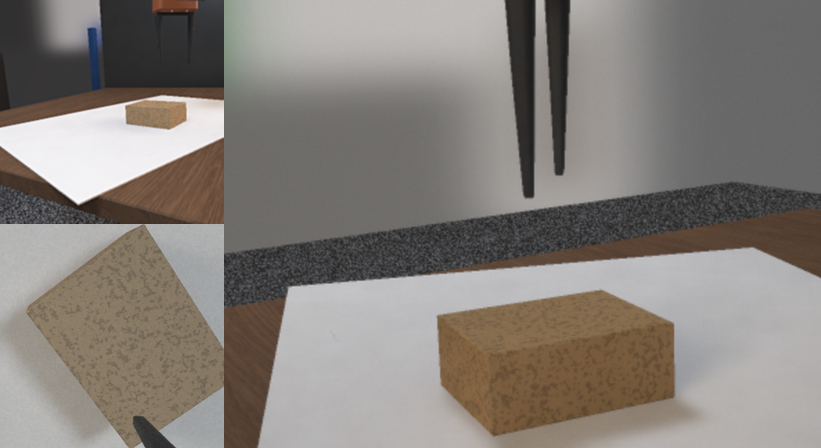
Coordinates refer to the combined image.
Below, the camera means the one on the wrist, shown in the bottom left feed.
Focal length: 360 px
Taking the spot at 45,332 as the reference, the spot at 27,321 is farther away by 4.0 cm.
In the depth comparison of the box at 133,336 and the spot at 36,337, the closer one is the box at 133,336.
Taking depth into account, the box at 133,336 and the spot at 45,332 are 5.3 cm apart.
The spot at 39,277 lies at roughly 24.4 cm from the camera.
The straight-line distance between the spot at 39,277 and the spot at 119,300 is 6.6 cm.
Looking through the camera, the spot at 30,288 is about 24.4 cm away.
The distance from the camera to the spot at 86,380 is 21.7 cm.
